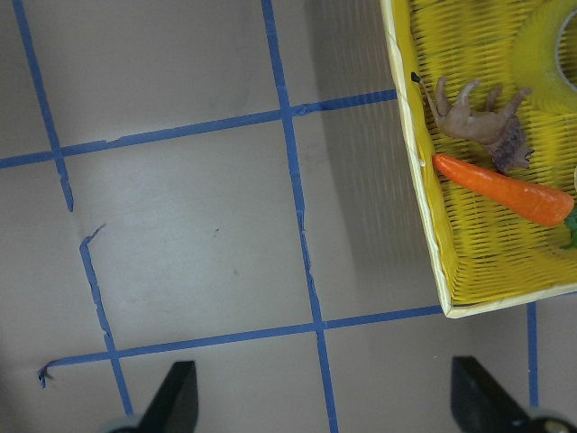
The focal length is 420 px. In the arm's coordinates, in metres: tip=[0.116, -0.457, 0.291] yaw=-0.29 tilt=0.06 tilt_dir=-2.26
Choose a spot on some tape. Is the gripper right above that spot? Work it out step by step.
Tape: pixel (535, 63)
Going straight down, the gripper lands at: (309, 229)
Offset right in the image: about 0.199 m
Offset up in the image: about 0.152 m
Image right, in the arm's axes = (cos(yaw), sin(yaw)) = (cos(-0.29), sin(-0.29)) = (0.958, -0.286)
Image up, in the arm's axes = (-sin(yaw), cos(yaw)) = (0.286, 0.958)
Move = offset right * image right + offset up * image up = 0.199 * (0.958, -0.286) + 0.152 * (0.286, 0.958) = (0.234, 0.089) m
Target = tip + move = (0.116, -0.457) + (0.234, 0.089) = (0.350, -0.368) m
Distance to move = sqrt(0.234^2 + 0.089^2) = 0.250 m
Lined up (within 0.02 m)? 0.250 >= 0.02, so no
